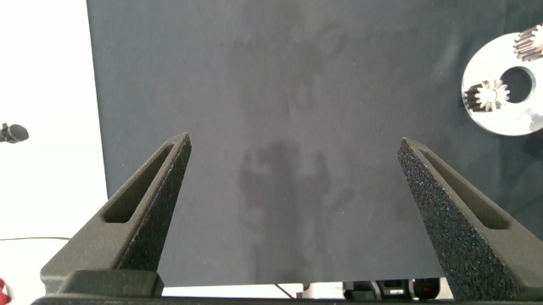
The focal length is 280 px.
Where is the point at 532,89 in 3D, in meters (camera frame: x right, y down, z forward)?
(0.372, -0.090, 0.390)

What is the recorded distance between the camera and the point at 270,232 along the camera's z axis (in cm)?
41.8

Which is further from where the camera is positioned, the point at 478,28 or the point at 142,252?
the point at 478,28

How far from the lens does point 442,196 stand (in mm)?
92

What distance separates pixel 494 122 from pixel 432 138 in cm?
8.8

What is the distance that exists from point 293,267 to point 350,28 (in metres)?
0.365

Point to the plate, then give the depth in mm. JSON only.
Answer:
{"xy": [509, 119], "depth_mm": 390}

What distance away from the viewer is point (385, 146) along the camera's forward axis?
40.5 cm

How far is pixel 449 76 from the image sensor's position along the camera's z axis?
396mm

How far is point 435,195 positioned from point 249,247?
0.362m

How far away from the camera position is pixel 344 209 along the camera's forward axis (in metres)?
0.413

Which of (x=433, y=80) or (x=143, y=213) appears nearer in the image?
(x=143, y=213)

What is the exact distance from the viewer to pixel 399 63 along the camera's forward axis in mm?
397

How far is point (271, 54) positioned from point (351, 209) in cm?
25.9

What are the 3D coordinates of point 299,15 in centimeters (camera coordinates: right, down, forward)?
(4.0, -19.8, 39.7)

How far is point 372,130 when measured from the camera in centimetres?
40.4

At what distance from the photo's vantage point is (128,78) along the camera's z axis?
408 millimetres
